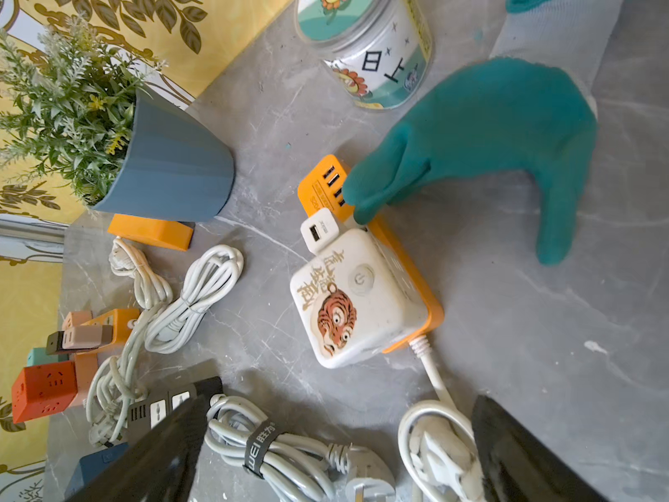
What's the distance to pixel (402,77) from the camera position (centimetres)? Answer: That's 23.1 centimetres.
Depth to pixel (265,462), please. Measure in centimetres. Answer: Roughly 21.8 centimetres.
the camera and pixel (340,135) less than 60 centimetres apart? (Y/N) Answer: Y
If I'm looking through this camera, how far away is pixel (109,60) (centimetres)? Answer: 26.0 centimetres or so.
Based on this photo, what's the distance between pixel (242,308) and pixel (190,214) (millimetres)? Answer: I'd say 129 millimetres.
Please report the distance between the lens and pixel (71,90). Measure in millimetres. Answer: Maybe 237 millimetres.
